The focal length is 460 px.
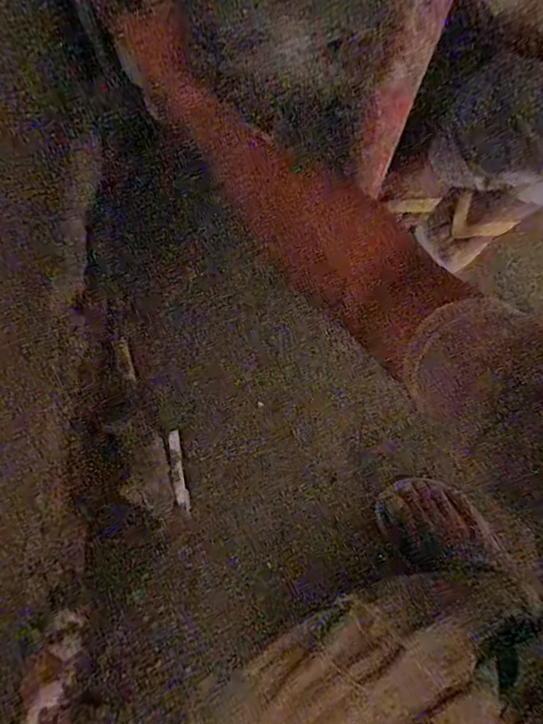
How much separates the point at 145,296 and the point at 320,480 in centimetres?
31.7

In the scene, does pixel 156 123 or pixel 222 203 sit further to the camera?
pixel 222 203

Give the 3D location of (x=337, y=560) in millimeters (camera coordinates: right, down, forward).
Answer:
(83, 251, 585)

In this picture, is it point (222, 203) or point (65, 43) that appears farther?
point (222, 203)

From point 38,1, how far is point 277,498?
555 millimetres

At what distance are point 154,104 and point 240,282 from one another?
0.20 meters

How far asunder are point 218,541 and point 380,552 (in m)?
0.20

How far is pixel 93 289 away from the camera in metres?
0.53

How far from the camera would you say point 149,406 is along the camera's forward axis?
1.883ft

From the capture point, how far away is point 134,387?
567 mm

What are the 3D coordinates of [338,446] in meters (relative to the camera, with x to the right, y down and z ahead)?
(0.086, 0.110, 0.597)

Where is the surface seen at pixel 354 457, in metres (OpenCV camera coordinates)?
(0.107, 0.123, 0.595)

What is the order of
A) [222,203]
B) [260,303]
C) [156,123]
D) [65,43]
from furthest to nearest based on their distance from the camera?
[260,303], [222,203], [156,123], [65,43]

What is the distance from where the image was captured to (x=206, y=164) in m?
0.48

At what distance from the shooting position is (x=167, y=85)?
42.7 cm

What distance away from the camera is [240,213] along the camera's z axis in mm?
504

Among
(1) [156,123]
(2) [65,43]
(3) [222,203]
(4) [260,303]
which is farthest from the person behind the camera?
(4) [260,303]

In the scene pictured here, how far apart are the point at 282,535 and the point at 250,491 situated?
0.226ft

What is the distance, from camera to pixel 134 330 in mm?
553

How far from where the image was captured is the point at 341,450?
0.60 meters

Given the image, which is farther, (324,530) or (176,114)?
(324,530)

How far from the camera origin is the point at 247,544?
58.8 cm

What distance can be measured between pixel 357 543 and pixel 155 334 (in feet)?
1.19
